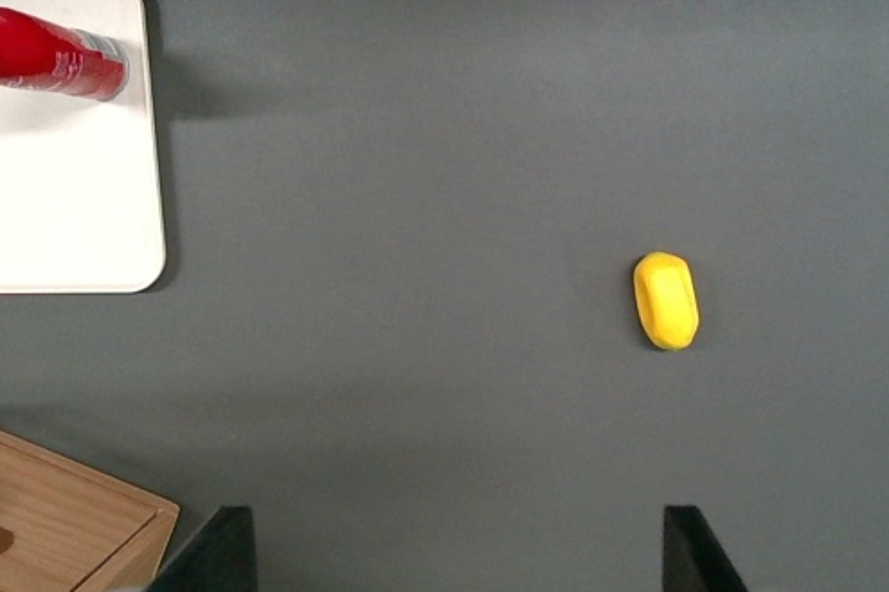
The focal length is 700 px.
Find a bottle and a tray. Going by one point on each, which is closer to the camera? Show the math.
Bottle: pixel (11, 47), depth ≈ 44.8 cm
Tray: pixel (36, 198), depth ≈ 59.3 cm
Compare the depths: 44.8 < 59.3
Closer to the camera: bottle
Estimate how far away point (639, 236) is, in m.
0.589
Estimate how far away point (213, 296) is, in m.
0.604
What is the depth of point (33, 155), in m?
0.588
